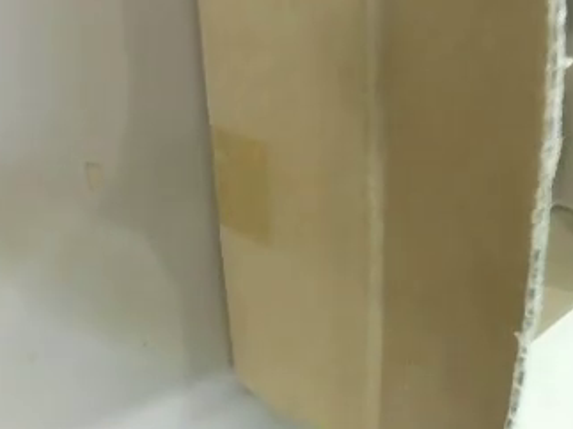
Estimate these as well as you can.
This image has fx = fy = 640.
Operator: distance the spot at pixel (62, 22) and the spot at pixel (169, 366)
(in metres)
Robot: 0.172
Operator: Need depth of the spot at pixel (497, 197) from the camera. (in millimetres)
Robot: 124
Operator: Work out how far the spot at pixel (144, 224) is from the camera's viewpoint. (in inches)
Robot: 11.0
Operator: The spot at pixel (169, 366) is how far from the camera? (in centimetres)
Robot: 31.0
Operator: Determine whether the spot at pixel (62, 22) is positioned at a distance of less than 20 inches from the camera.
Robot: Yes
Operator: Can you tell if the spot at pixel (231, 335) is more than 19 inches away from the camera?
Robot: No
